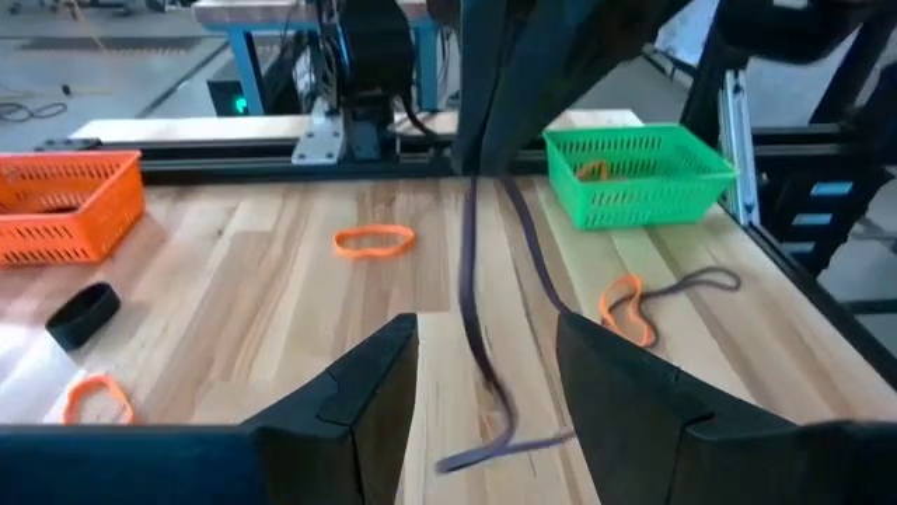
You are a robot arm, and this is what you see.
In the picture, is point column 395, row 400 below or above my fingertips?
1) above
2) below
2
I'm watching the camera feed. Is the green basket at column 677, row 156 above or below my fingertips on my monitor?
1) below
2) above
2
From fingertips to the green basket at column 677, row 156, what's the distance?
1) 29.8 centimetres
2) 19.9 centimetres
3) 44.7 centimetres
3
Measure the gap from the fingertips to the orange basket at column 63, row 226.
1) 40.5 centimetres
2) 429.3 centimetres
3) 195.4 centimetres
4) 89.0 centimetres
1
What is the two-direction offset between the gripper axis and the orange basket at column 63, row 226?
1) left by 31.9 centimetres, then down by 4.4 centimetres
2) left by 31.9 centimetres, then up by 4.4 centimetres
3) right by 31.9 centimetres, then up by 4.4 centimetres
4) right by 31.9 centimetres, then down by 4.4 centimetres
1
